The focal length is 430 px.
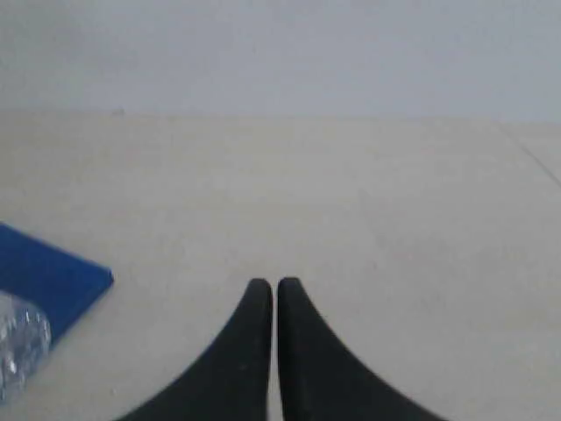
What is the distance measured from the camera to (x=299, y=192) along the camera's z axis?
529 millimetres

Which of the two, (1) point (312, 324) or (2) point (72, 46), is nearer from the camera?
(1) point (312, 324)

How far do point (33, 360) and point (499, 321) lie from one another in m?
0.365

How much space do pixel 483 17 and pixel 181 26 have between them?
1.358ft

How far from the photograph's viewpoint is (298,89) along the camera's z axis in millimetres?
650

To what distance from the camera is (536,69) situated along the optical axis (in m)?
0.639

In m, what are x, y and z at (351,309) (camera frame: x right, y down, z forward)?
(0.061, 0.100, 0.370)

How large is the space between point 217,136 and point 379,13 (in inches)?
11.39

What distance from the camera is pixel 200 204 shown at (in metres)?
0.502

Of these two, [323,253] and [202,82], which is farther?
[202,82]

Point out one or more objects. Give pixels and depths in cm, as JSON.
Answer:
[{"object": "blue binder", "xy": [52, 276], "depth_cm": 37.3}]

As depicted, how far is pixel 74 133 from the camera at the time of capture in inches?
26.09

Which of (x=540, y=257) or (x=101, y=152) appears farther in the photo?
(x=101, y=152)

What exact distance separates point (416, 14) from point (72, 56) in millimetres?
484

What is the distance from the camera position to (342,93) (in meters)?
0.654

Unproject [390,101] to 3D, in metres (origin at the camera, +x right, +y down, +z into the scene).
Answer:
(0.170, -0.139, 0.661)

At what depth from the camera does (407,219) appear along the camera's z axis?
0.486m

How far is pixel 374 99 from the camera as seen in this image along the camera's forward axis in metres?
0.659
